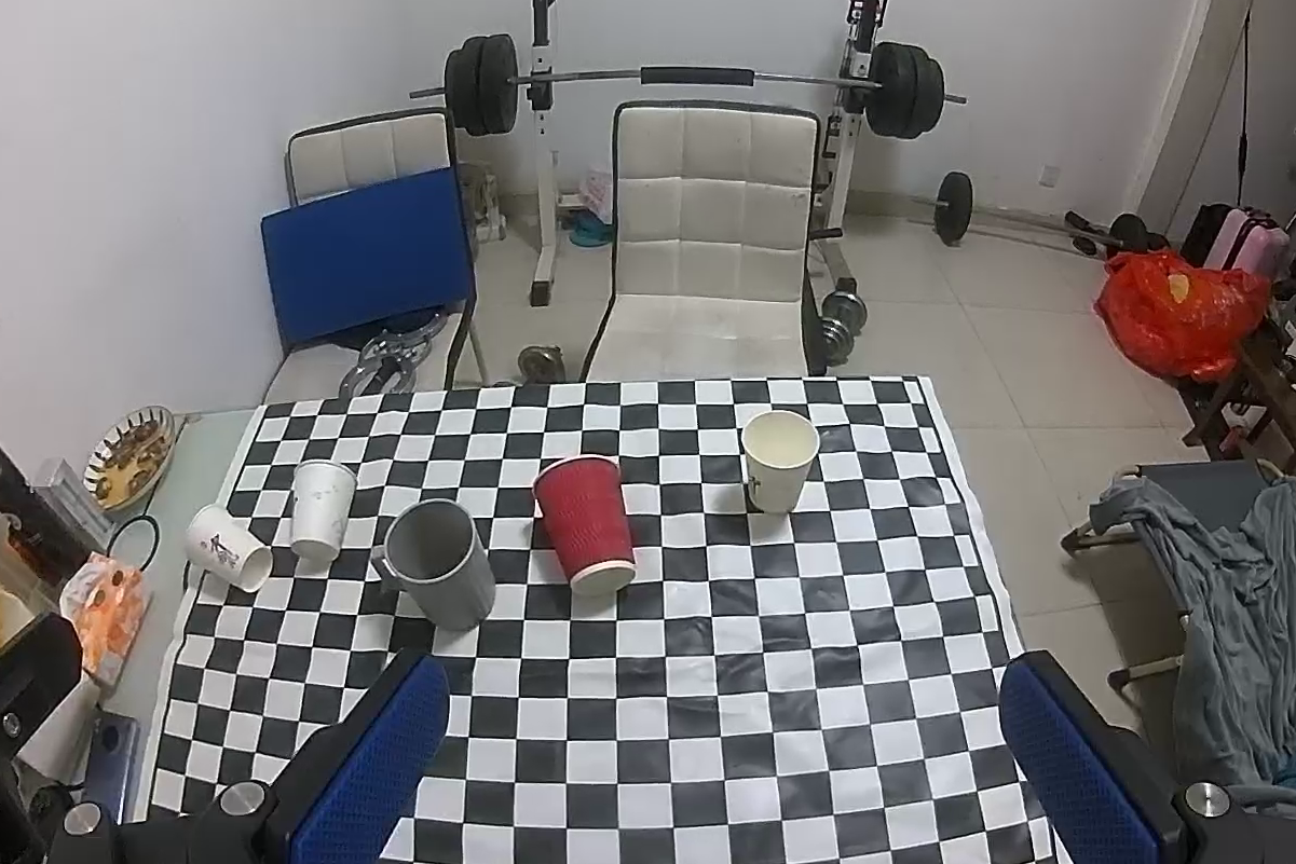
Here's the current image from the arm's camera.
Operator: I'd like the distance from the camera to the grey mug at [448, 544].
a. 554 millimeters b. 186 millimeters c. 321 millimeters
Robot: a.
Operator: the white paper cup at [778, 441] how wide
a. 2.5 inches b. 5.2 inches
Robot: a.
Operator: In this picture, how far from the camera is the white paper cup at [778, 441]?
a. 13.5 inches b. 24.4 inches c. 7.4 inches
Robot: b.
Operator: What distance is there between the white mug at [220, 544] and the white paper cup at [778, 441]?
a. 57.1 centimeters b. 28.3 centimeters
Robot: a.
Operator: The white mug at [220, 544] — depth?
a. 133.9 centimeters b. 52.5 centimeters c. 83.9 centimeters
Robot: b.
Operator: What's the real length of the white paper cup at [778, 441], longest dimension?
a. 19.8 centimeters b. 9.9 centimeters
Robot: b.
